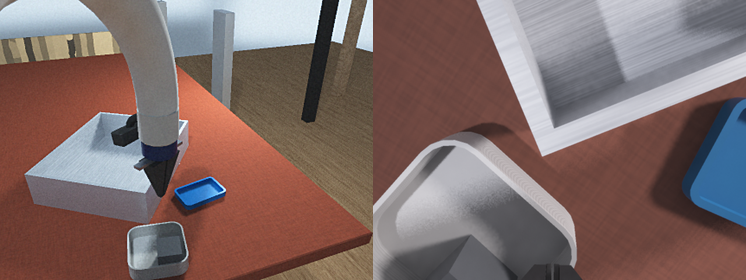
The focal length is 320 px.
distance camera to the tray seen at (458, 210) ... 18.4 centimeters.
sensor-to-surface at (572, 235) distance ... 16.6 centimeters.
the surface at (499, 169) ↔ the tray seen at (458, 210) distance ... 4.9 centimeters.
